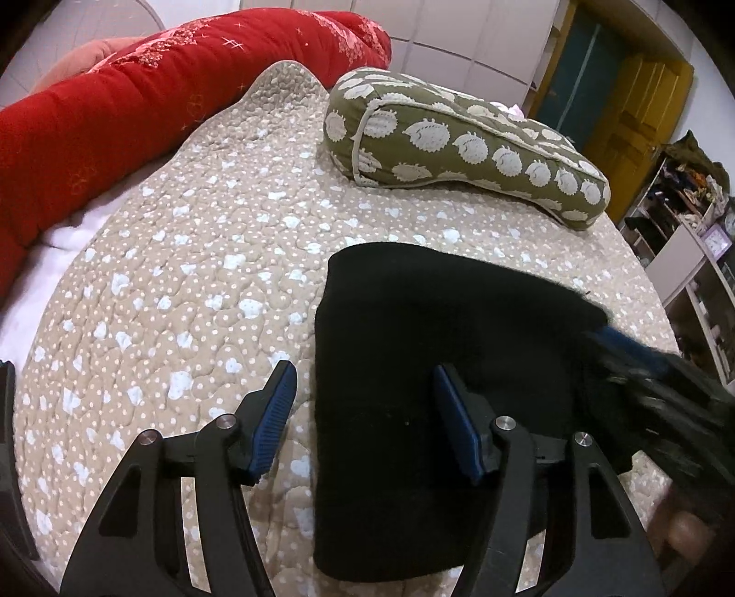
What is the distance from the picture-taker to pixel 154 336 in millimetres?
142

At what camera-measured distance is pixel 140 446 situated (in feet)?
0.182

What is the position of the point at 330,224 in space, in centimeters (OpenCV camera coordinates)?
(-2.9, -6.5, 23.6)

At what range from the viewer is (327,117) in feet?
0.861

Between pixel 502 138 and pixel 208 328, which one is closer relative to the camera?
pixel 208 328

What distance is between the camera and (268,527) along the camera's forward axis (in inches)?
3.79

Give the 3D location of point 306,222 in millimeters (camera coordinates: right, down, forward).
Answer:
(-49, -66, 233)

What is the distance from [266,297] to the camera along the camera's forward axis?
17.7cm

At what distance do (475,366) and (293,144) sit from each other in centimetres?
34.0

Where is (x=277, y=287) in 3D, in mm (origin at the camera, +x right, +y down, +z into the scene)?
(-57, -8, 182)

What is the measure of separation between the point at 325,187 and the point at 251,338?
183 mm

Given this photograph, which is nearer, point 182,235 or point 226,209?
point 182,235

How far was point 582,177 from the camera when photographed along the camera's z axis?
0.268 metres

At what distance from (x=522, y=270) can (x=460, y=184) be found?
0.140 metres

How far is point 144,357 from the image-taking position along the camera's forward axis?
0.133 meters

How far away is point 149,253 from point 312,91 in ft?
1.352

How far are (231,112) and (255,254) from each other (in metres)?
0.281

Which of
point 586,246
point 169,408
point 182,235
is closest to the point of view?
point 169,408

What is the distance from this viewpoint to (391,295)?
0.452 ft

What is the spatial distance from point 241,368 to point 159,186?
229 mm

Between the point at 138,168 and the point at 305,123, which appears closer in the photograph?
the point at 138,168

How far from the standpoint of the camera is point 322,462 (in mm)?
105

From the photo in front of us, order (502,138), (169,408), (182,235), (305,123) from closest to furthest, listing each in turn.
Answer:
(169,408)
(182,235)
(502,138)
(305,123)
